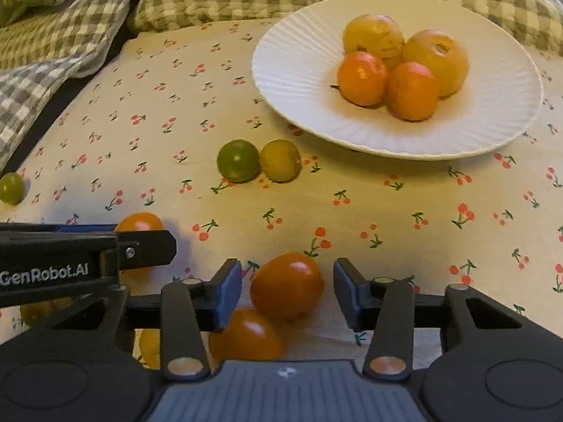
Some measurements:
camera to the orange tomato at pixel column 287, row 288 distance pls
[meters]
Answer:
0.151 meters.
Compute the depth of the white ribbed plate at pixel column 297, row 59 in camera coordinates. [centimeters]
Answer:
25.2 centimeters.
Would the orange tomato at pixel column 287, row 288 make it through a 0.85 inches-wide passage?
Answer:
No.
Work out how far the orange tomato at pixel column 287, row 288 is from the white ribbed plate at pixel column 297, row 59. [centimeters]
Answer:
17.6 centimeters.
